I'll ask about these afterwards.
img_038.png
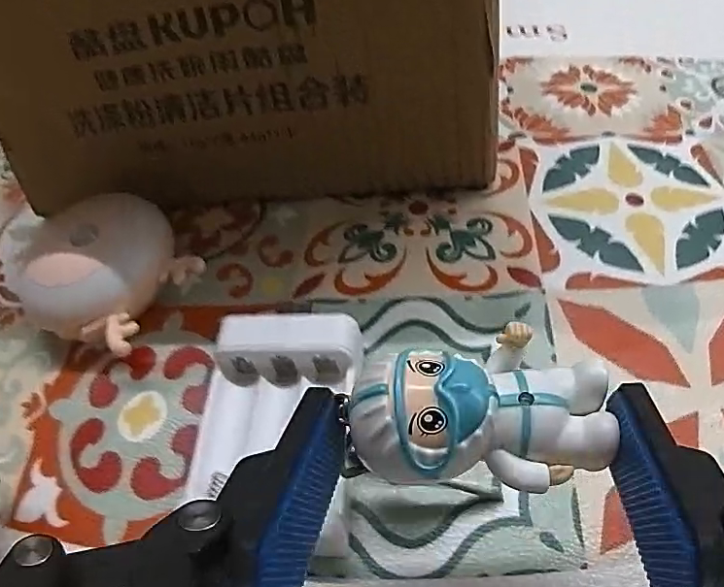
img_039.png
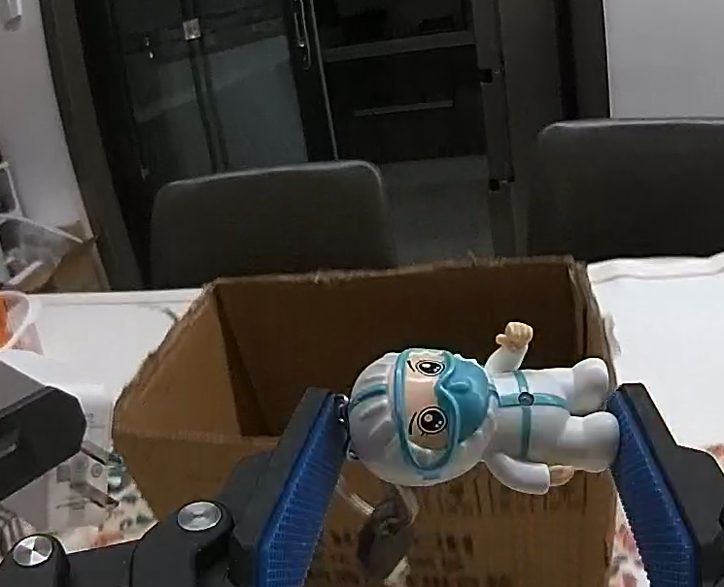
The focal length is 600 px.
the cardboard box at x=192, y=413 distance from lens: 0.34 metres
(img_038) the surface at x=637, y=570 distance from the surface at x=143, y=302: 0.19 metres
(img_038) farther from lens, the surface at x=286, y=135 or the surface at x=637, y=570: the surface at x=286, y=135
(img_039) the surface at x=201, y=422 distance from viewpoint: 0.35 metres
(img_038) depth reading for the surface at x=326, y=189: 0.25 metres
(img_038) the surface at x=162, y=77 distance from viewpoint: 0.21 metres
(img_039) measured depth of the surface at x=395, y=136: 3.39 metres
